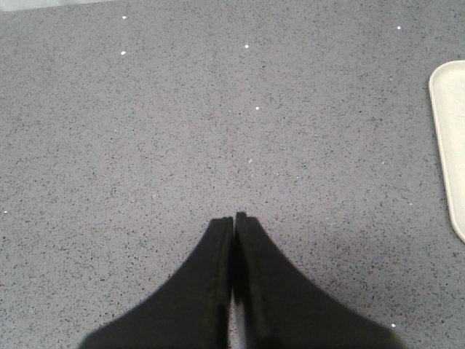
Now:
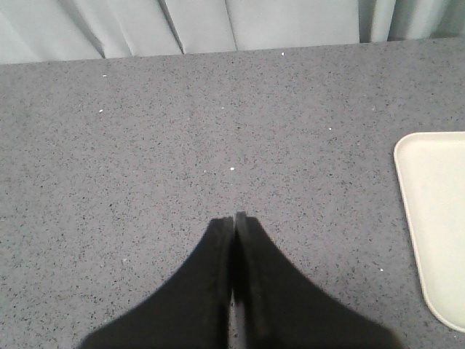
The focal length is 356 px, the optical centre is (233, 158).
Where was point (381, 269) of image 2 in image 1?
[410, 204]
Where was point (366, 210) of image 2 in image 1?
[396, 146]
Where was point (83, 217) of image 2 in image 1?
[112, 157]
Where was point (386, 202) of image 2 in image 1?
[418, 137]
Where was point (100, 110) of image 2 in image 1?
[123, 52]
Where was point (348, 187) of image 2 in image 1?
[378, 124]
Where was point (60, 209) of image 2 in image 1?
[89, 149]
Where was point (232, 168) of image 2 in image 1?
[257, 108]
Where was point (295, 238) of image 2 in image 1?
[321, 175]
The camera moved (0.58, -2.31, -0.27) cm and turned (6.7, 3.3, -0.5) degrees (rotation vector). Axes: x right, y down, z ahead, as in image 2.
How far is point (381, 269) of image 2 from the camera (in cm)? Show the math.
Match in image 1: (410, 204)
Lens distortion: small
Without the rotation = (410, 204) rotated by (-6.7, -3.3, 0.5) degrees = (388, 247)
Parallax in y = 247 - 269 = -22 px
Pixels from centre = 247 - 158 = 89 px
Depth = (focal length × move down - pixels from centre × move ahead) / parallax = (356 × (-2.31) - 89 × (-0.27)) / (-22) = (-822.36 - (-24.03)) / (-22) = -798.33 / (-22) = 36.3 cm
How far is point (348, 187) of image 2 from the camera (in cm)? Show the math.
Match in image 1: (378, 124)
Lens distortion: small
Without the rotation = (378, 124) rotated by (-6.7, -3.3, 0.5) degrees = (354, 167)
Parallax in y = 167 - 187 = -20 px
Pixels from centre = 167 - 158 = 9 px
Depth = (focal length × move down - pixels from centre × move ahead) / parallax = (356 × (-2.31) - 9 × (-0.27)) / (-20) = (-822.36 - (-2.43)) / (-20) = -819.93 / (-20) = 41.0 cm
